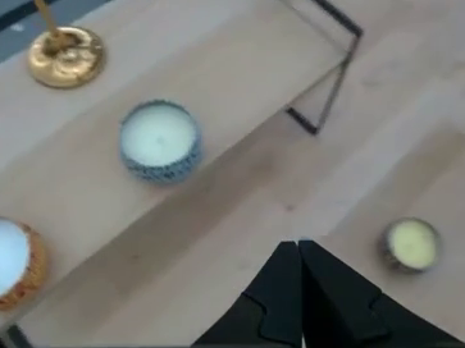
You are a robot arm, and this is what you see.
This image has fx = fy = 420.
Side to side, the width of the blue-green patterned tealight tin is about 59mm.
